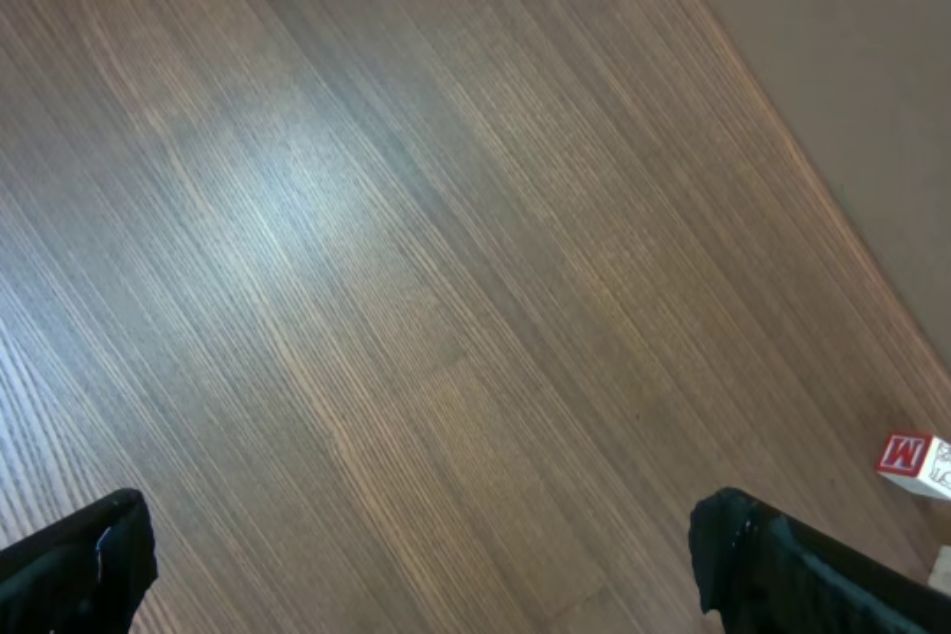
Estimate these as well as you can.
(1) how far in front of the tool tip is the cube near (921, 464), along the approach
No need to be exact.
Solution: 203 mm.
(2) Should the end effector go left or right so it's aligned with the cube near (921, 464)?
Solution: Right.
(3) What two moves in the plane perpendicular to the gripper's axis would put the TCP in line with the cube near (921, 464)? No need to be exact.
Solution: 300 mm to the right; 161 mm down.
